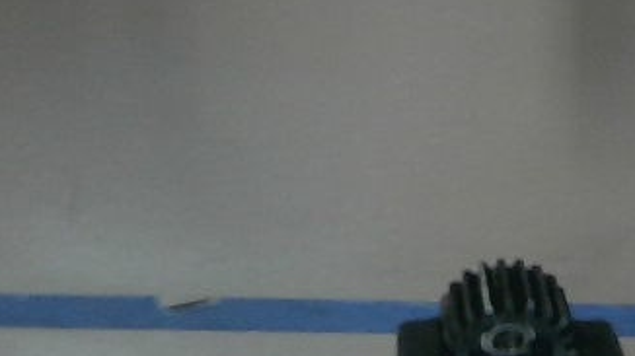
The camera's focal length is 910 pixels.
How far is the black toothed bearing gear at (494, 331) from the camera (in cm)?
14.6
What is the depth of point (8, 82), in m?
0.23
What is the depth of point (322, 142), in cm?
23.5
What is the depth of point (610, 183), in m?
0.24
